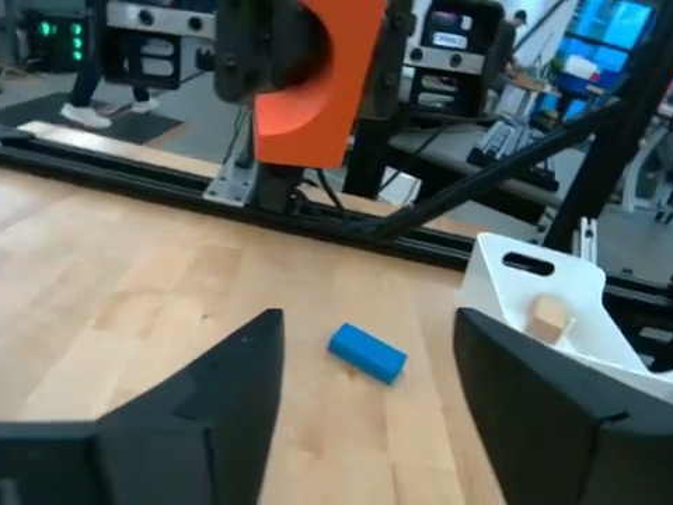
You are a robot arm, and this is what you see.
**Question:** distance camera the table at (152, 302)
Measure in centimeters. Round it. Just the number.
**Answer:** 38

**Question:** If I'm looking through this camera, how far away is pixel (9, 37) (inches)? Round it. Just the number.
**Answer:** 142

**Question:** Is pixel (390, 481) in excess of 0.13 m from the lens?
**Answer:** Yes

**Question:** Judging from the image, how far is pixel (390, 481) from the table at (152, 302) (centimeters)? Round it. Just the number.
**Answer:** 23

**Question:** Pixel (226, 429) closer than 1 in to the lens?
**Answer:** No

